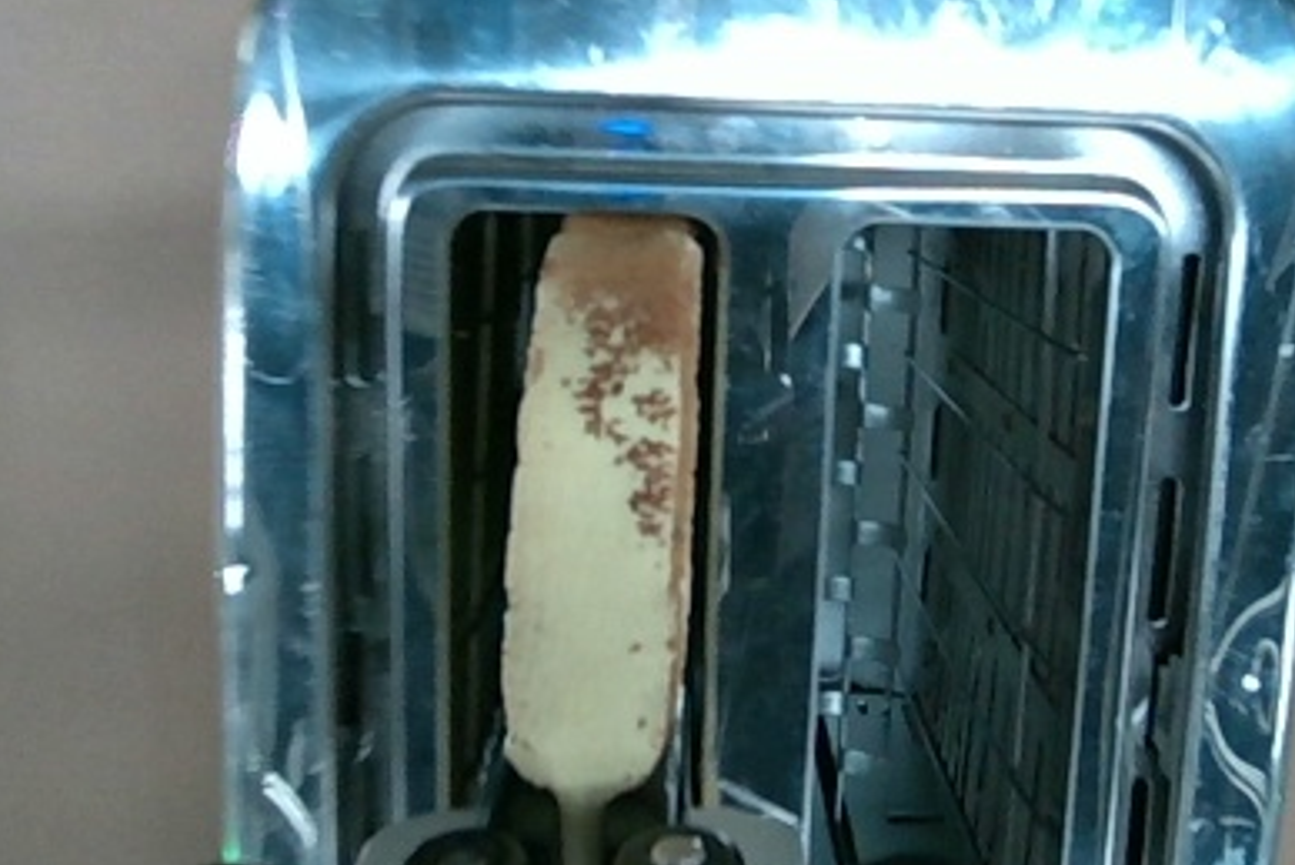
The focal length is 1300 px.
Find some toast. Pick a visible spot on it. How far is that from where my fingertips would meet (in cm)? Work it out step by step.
Where the fingertips would meet: pixel (599, 756), depth: about 16.4 cm
Toast: pixel (602, 515), depth: about 12.9 cm
Ahead = object depth - fingertip depth = 12.9 - 16.4 = -3.5 cm
Right of the fingertips: about 0.3 cm
Down from the fingertips: about -3.7 cm
Distance = sqrt(ahead^2 + right^2 + down^2) = sqrt((-3.5)^2 + 0.3^2 + (-3.7)^2) = 5.1 cm
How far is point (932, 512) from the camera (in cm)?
31.8
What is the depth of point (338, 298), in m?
0.171
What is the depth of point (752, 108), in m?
0.167
